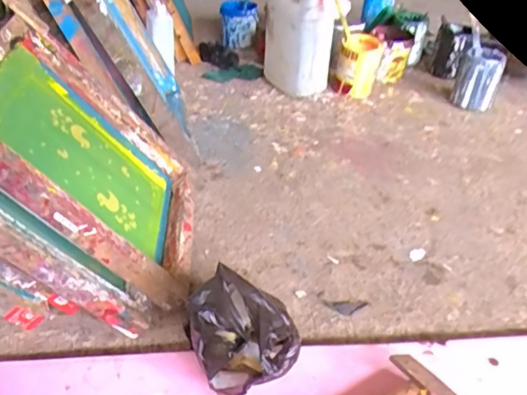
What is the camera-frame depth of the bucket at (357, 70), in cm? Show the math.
Edge pixels: (368, 33), (350, 97)
Actual span across the line of sight ≈ 17.3 cm
Span in the image = sqrt((368 - 350)^2 + (97 - 33)^2) = 66 px
Focal length ≈ 510 px
Depth = focal length * actual span / span in the image = 510 * 17.3 / 66 = 133.7 cm
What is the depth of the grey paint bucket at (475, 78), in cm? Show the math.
Edge pixels: (487, 46), (467, 110)
Actual span across the line of sight ≈ 17.9 cm
Span in the image = sqrt((487 - 467)^2 + (110 - 46)^2) = 67 px
Depth = focal length * actual span / span in the image = 510 * 17.9 / 67 = 136.3 cm
